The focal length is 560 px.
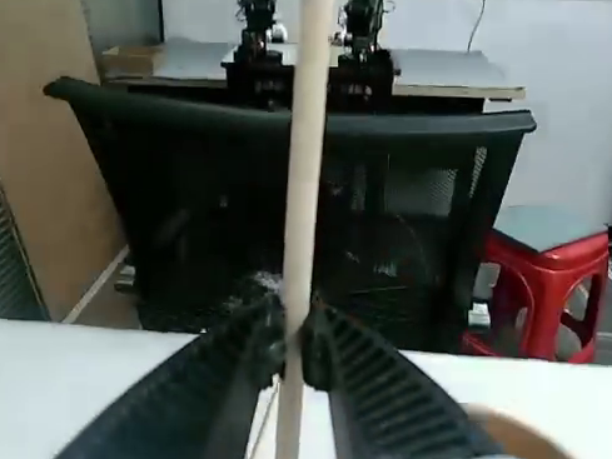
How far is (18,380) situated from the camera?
0.433m

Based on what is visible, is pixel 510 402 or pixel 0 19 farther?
pixel 0 19

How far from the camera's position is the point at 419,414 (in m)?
0.095

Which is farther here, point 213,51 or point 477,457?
point 213,51

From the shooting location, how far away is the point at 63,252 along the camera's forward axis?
153.6cm

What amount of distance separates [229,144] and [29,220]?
1023mm

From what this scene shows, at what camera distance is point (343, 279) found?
68.7 cm

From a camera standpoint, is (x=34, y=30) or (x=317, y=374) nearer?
(x=317, y=374)

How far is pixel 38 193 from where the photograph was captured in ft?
4.665

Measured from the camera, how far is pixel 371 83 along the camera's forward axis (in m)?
1.287

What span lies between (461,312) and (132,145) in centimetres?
44.7

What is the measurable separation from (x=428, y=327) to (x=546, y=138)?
1707mm

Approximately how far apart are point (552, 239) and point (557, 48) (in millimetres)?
1025

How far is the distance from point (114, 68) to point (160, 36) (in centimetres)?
49.1

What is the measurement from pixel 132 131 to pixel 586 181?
6.854ft

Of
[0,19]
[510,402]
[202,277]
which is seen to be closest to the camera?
[510,402]

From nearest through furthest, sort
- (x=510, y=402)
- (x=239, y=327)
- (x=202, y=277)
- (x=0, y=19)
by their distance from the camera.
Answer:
(x=239, y=327) < (x=510, y=402) < (x=202, y=277) < (x=0, y=19)

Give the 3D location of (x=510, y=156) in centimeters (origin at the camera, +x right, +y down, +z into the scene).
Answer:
(20.4, -7.3, 56.0)

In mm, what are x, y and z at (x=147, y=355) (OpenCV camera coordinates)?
(-128, 102, 463)

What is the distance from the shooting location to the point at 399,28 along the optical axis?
2.077m

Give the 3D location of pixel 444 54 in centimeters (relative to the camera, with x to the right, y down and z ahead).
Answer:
(50.6, -63.8, 203.9)

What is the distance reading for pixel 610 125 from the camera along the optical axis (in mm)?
2124

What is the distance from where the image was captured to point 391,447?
0.087m
